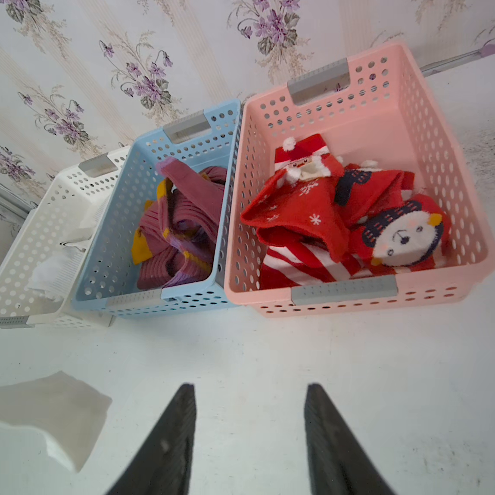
To line up with the pink basket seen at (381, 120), the gripper must shift right.
The gripper's remaining advance to be level with the pink basket is 36.7 cm.
